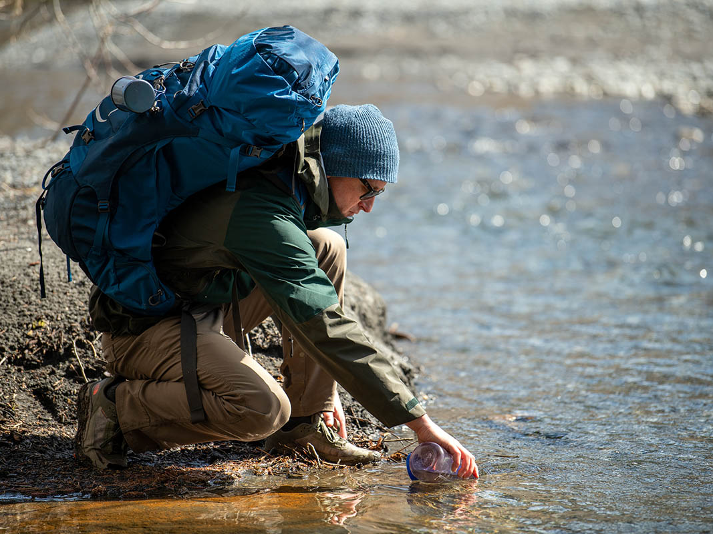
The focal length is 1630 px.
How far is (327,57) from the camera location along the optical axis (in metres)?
5.81

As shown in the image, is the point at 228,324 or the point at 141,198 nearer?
the point at 141,198

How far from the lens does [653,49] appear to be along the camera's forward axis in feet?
130

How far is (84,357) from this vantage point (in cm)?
788

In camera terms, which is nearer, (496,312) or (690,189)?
(496,312)

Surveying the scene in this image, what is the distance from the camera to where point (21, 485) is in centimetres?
642

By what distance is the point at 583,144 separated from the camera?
2627 centimetres

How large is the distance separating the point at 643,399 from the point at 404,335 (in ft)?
9.06

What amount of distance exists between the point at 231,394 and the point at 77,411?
0.94 m

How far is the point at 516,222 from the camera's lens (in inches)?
728

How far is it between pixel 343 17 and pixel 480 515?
42.5 m

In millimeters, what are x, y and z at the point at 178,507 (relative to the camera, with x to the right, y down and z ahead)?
(-661, 895, 6075)

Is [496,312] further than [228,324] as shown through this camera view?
Yes

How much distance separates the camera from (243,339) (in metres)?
7.36

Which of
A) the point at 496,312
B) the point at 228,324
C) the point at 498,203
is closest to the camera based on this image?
the point at 228,324

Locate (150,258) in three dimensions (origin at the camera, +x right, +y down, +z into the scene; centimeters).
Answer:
(-74, -3, 586)

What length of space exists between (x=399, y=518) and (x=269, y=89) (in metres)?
1.71

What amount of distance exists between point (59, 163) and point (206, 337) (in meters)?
0.89

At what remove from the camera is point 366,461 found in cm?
718

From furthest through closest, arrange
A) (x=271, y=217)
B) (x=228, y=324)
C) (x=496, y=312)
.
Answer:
(x=496, y=312)
(x=228, y=324)
(x=271, y=217)

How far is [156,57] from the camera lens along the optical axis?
39.2 meters

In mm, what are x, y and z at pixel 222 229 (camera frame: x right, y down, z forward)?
(-469, -132, 5734)

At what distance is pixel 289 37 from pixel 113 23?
909 centimetres
